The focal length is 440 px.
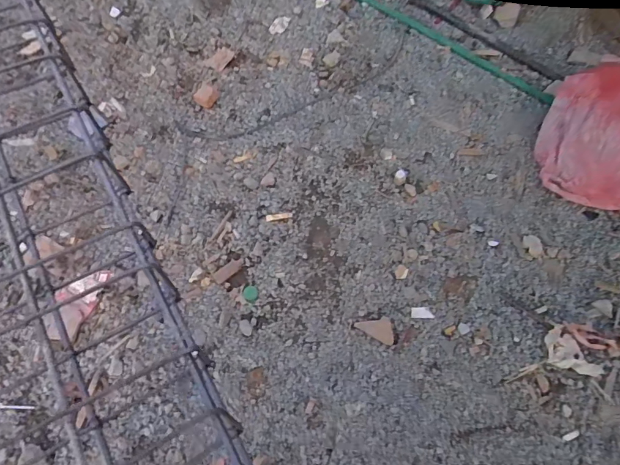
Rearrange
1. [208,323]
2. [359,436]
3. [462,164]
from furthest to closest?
[462,164]
[208,323]
[359,436]

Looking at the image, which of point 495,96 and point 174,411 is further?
point 495,96

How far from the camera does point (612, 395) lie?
0.801 metres

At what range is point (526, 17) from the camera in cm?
115.8

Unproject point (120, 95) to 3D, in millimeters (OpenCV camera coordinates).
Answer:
(-473, -342, 1134)

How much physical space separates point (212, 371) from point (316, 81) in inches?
28.74

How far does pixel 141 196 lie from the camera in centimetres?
101.7

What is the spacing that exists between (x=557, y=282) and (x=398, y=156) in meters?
0.434

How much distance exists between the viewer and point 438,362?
844mm

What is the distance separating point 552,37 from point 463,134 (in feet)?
1.331

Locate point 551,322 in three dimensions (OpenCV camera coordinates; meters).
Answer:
(0.477, 0.177, 0.840)

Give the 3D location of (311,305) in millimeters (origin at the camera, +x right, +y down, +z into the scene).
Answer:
(3, 148, 898)

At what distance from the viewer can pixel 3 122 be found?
110.6 centimetres

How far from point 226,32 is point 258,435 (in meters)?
1.003

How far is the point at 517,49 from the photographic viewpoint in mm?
1111

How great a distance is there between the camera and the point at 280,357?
0.857 meters

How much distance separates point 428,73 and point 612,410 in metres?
0.848

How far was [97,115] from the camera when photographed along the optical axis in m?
1.086

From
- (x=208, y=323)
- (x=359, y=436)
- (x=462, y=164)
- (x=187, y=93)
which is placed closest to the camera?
(x=359, y=436)

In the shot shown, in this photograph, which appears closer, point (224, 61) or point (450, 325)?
point (450, 325)

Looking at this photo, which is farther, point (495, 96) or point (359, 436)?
point (495, 96)

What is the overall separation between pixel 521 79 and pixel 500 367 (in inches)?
27.61

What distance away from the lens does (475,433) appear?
0.804m
